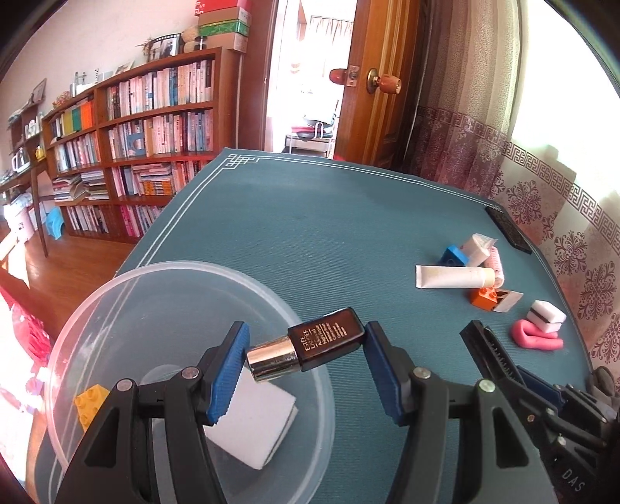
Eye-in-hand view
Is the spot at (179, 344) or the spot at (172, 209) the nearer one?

the spot at (179, 344)

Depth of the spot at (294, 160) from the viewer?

around 18.9 in

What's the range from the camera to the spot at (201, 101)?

around 32.1 in

